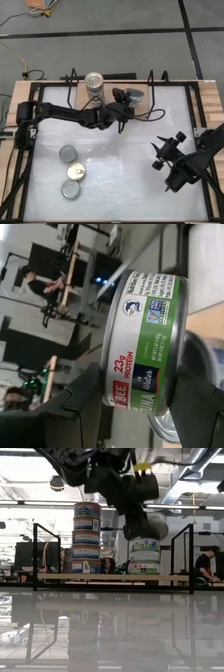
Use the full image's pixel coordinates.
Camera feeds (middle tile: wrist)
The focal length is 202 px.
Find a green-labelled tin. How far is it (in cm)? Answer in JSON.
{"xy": [146, 342], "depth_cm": 8.7}
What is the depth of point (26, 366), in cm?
352.0
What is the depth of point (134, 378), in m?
0.09
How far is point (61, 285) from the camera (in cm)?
351.5
